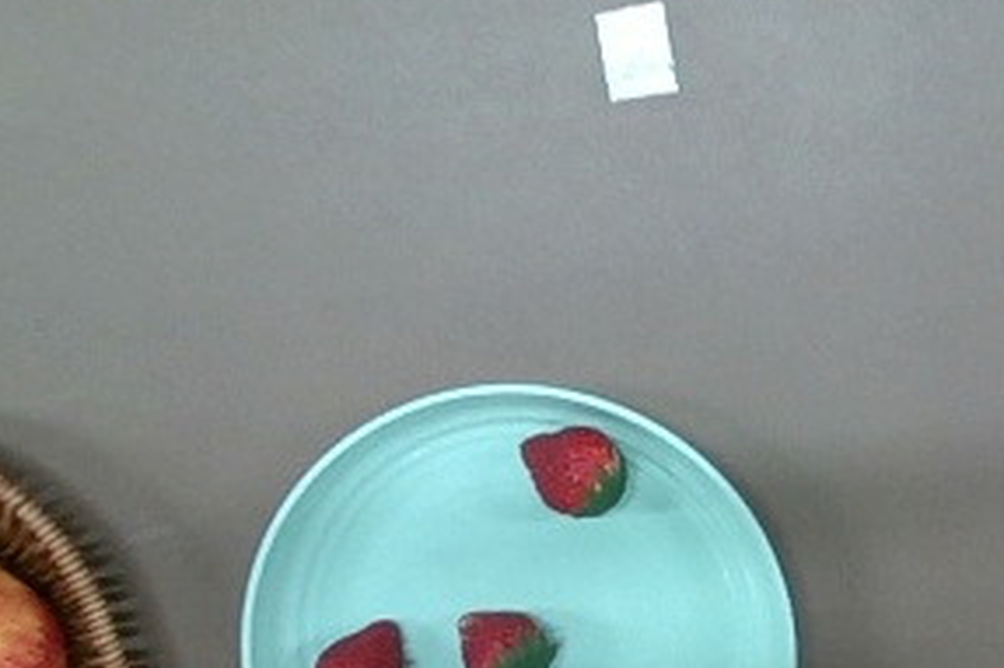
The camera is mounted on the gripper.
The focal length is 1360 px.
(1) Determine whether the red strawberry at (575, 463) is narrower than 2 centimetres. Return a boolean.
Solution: False
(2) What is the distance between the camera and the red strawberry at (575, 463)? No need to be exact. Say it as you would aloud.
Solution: Forty-six centimetres.
